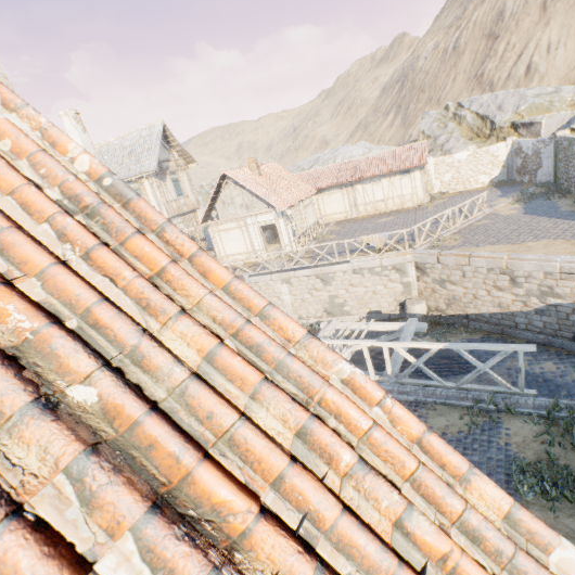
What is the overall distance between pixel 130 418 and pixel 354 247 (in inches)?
779

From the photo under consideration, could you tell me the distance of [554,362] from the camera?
11657 mm

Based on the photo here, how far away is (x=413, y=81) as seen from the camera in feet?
223

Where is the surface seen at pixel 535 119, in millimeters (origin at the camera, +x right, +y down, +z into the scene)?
(18615, -12540, 25501)

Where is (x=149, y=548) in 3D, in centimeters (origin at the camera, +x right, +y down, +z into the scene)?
(-33, 63, 84)

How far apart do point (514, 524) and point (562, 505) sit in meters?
4.73

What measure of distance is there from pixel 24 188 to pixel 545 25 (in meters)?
66.4

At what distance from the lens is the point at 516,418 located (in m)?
6.05

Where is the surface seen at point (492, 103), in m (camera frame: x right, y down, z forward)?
(18.05, -16.15, 30.16)

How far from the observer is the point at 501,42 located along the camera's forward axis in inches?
1986

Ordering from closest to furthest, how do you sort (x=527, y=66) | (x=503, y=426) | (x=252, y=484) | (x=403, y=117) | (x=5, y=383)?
(x=5, y=383) → (x=252, y=484) → (x=503, y=426) → (x=527, y=66) → (x=403, y=117)

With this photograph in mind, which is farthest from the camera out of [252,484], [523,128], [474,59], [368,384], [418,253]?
[474,59]

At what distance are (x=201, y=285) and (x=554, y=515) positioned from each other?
19.0 ft

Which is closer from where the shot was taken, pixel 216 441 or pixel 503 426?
pixel 216 441

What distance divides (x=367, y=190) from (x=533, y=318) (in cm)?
1805

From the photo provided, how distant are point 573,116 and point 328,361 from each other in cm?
3558

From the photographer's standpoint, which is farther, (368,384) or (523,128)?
(523,128)

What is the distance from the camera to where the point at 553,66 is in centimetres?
4159

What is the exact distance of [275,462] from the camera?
1.12m

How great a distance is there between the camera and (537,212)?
1745 centimetres

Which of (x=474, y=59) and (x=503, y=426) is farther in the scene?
(x=474, y=59)

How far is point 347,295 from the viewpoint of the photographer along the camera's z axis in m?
18.3

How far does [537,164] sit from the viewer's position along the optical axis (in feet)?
76.9
